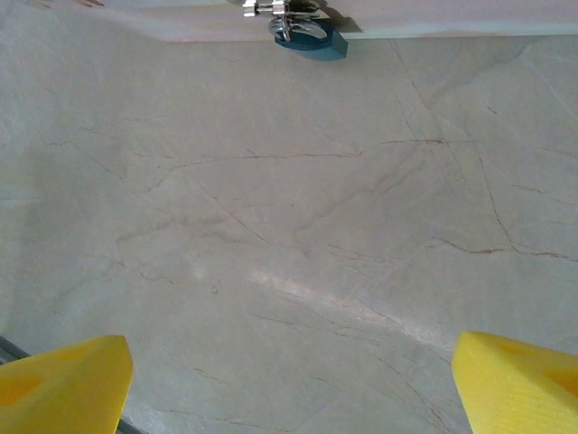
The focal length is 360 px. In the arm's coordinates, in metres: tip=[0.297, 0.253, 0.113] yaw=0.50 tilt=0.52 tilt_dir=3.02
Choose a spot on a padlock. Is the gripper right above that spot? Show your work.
Padlock: pixel (312, 41)
Going straight down, the gripper lands at: (373, 256)
Error right in the picture: about -0.015 m
Error up in the picture: about 0.094 m
Picture right, in the arm's axes = (cos(yaw), sin(yaw)) = (cos(0.50), sin(0.50)) = (0.878, 0.479)
Picture up, in the arm's axes = (-sin(yaw), cos(yaw)) = (-0.479, 0.878)
Move = error right * picture right + error up * picture up = -0.015 * (0.878, 0.479) + 0.094 * (-0.479, 0.878) = (-0.058, 0.075) m
New position = tip + move = (0.297, 0.253) + (-0.058, 0.075) = (0.239, 0.328) m
Length of the move = sqrt((-0.058)^2 + 0.075^2) = 0.095 m
Lined up (within 0.02 m)? 0.095 >= 0.02, so no
